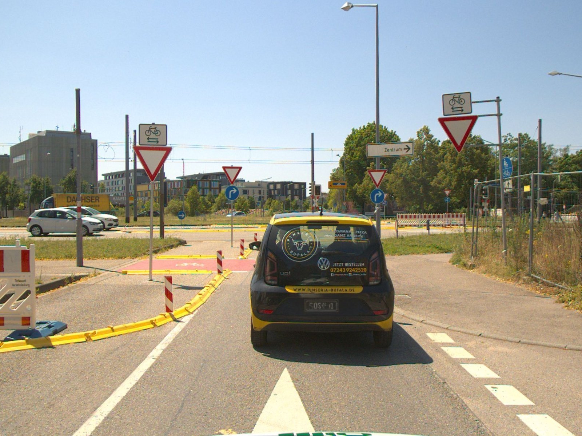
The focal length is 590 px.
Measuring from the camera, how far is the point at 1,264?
7068mm

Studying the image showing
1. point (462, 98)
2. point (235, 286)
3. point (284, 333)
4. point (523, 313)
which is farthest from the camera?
point (462, 98)

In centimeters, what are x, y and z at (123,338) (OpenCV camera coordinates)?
(-200, 138, 705)

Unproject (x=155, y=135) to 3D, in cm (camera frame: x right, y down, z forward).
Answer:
(-302, -175, 1305)

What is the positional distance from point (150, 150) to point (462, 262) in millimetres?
7935

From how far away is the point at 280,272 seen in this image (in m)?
6.14

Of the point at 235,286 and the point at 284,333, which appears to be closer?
the point at 284,333

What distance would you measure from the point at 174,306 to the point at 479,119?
25.6 feet

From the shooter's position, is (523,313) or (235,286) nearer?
(523,313)

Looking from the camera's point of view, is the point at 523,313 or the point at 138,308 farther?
the point at 138,308

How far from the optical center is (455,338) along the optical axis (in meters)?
7.19

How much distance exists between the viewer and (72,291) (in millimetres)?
11055

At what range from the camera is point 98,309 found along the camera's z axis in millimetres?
9119

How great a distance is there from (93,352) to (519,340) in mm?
4889

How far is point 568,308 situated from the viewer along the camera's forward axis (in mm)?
8453

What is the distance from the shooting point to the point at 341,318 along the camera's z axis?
6000 mm

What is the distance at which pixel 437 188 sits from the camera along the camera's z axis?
79.8 m

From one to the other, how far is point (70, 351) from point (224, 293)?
4.66m

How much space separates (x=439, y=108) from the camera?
12531mm

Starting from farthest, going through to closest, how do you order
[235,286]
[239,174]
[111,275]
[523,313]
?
[239,174]
[111,275]
[235,286]
[523,313]

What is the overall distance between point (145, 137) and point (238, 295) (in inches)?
172

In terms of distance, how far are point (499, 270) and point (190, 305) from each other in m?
6.50

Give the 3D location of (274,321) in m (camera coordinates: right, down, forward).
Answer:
(-0.18, 1.02, 6.08)
